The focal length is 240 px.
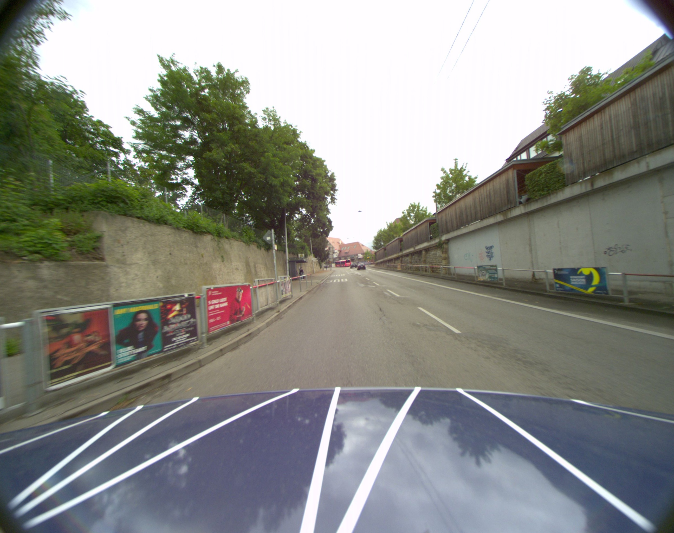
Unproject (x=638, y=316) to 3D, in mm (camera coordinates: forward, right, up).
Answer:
(6422, 8134, -1288)

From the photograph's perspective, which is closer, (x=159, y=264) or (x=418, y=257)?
(x=159, y=264)

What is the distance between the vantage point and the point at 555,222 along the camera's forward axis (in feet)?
35.5

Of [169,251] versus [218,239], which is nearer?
[169,251]

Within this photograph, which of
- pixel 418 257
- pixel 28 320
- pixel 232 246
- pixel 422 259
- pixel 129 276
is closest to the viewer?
pixel 28 320

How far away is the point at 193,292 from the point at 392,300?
852 centimetres

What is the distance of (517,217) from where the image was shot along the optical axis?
42.7 ft

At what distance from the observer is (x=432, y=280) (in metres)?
18.8

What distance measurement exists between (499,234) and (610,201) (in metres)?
6.10

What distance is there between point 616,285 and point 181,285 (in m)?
16.3

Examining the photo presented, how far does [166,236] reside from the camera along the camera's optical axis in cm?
903

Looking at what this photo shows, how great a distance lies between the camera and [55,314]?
5.23m

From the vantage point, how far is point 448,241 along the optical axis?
21.7 meters

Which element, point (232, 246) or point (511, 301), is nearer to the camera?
point (511, 301)

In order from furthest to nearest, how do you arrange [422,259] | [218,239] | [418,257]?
[418,257]
[422,259]
[218,239]

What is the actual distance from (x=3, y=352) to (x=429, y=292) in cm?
1292

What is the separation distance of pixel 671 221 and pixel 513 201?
7.97m

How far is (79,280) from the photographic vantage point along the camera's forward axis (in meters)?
5.80

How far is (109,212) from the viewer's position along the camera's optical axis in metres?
7.00

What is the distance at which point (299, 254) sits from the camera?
36754mm

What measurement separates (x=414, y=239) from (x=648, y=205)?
2366 centimetres

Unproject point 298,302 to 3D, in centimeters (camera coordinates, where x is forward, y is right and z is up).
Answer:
(1094, -186, -152)

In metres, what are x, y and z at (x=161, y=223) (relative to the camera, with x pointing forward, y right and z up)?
(8.72, -6.53, 1.67)
